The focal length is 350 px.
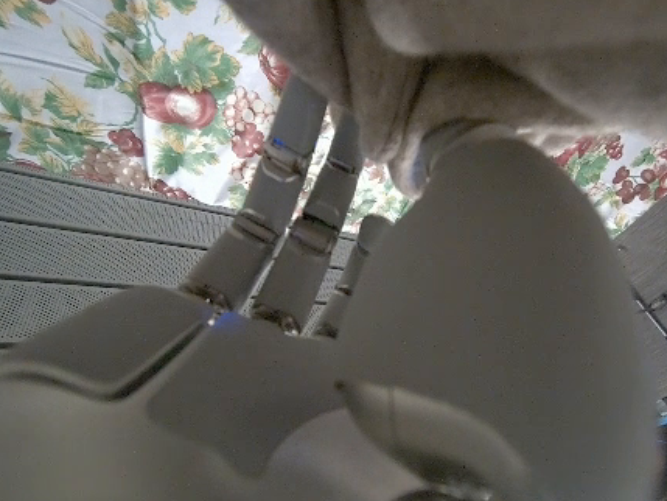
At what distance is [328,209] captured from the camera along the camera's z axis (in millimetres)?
122

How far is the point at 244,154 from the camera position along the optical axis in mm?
607

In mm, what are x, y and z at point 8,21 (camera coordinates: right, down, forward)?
(-353, -234, 448)

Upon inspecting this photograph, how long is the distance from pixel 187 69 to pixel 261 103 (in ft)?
0.346

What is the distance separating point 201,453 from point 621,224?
109.0 centimetres

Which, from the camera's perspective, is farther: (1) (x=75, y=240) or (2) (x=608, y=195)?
(1) (x=75, y=240)

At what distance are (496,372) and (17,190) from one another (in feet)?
5.582

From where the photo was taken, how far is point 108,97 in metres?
0.511

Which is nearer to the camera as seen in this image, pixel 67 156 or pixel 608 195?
pixel 67 156

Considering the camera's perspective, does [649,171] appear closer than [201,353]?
No

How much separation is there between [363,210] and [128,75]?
0.407 m

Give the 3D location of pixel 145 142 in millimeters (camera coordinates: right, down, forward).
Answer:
(-265, -143, 550)

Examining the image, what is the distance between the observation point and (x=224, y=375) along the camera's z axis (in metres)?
0.061

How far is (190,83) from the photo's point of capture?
50.4cm

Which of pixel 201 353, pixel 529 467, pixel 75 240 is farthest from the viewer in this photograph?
pixel 75 240

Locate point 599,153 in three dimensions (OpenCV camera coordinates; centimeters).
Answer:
(57.5, -19.5, 67.5)

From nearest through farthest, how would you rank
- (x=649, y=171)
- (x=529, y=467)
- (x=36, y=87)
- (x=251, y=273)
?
1. (x=529, y=467)
2. (x=251, y=273)
3. (x=36, y=87)
4. (x=649, y=171)

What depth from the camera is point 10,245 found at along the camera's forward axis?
3.987 feet

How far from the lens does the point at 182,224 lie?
151.2 cm

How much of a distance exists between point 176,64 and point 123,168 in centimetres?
18.6

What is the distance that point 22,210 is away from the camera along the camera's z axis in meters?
1.312

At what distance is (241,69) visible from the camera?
0.522m

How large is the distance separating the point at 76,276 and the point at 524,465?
143.4cm
